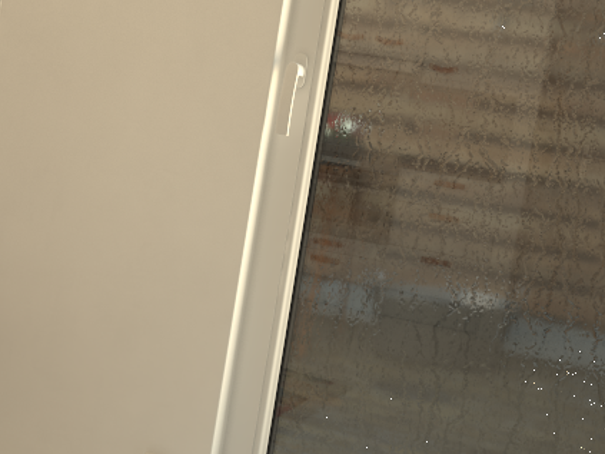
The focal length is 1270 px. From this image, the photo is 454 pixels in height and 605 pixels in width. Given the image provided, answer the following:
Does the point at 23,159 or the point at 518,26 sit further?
the point at 23,159

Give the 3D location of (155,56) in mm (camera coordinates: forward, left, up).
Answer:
(2784, 326, 377)

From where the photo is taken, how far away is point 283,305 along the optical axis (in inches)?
111

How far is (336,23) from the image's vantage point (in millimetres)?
2791

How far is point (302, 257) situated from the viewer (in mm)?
2833

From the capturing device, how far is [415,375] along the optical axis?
2.78 meters

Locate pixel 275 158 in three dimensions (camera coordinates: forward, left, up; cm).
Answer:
(280, 6, 15)

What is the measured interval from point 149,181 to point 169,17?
1.19ft

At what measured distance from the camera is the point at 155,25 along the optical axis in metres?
2.78

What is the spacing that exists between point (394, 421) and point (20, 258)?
0.92m

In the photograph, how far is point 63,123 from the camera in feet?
9.33

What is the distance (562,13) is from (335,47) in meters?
0.49

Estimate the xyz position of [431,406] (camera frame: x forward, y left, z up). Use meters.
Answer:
(2.77, -0.28, -0.38)

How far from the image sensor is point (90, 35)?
9.25 ft

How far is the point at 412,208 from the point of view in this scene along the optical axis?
276 cm

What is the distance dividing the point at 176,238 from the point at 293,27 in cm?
53

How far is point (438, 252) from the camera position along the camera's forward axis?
9.04 feet

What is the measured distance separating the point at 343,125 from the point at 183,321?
556mm

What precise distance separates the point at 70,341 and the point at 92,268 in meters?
0.17
